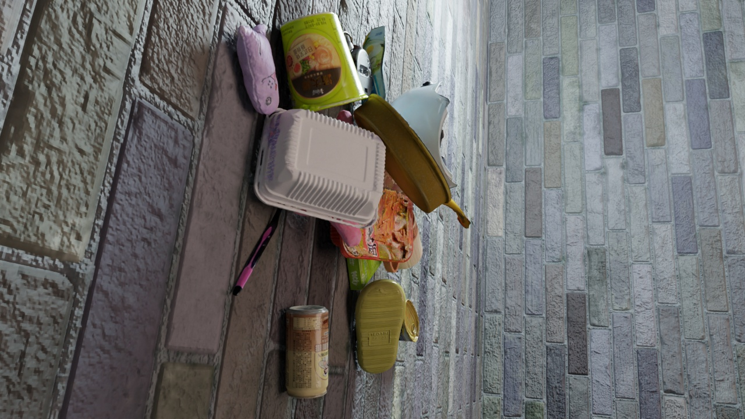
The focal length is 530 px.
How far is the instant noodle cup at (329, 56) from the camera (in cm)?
73.8
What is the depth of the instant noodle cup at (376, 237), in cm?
90.6
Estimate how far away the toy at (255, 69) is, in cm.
64.3
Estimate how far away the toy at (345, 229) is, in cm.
76.7
